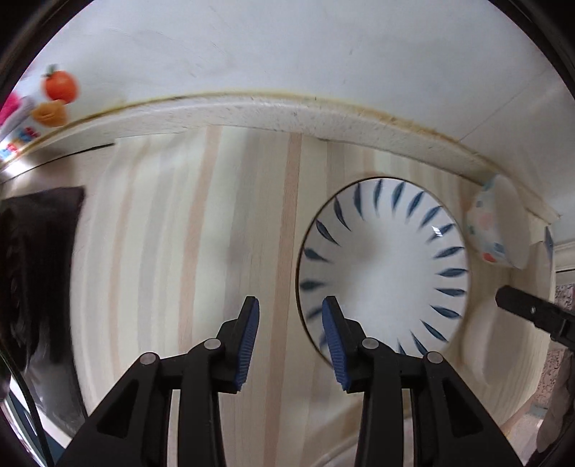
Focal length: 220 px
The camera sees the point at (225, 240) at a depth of 17.3 centimeters.
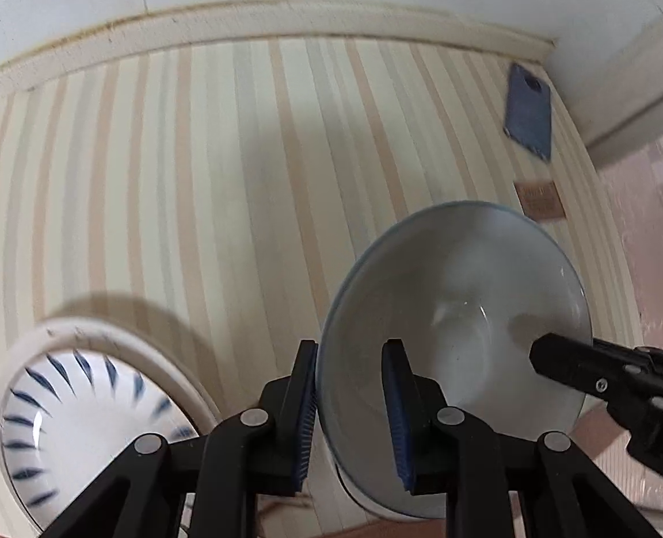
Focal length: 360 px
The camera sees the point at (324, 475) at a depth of 22.8 centimeters.
